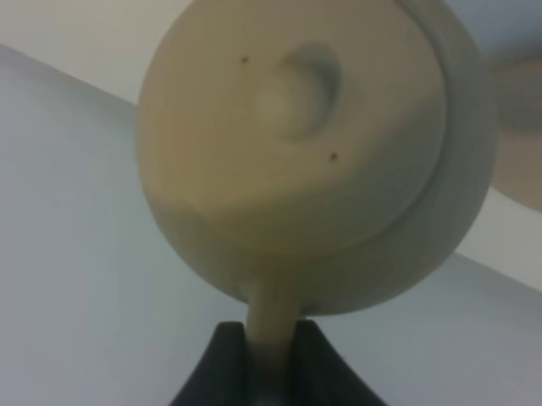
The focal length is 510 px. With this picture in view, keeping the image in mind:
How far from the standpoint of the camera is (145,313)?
19.30 inches

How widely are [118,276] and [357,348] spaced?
0.235m

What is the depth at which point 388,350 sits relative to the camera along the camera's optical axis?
0.481 meters

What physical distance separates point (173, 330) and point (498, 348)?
297 mm

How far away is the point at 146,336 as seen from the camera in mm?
491

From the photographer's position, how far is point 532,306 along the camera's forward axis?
1.503ft

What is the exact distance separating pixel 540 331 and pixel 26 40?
0.518 metres

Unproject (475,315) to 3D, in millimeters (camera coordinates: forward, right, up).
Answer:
(466, 184, -104)

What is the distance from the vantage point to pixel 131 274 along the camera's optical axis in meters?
0.488

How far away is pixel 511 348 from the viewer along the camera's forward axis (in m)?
0.462

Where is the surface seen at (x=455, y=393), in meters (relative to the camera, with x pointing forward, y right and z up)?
(0.474, 0.169, -0.177)

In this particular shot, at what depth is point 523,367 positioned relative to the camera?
18.20 inches

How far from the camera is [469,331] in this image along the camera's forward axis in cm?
46.9

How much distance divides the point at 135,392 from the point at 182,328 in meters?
0.074

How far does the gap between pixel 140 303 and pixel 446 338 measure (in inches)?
11.24

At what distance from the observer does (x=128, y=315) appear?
49.1 cm

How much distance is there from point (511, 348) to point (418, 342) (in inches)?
3.10

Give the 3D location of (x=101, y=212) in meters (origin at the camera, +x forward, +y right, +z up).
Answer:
(0.483, -0.158, -0.012)
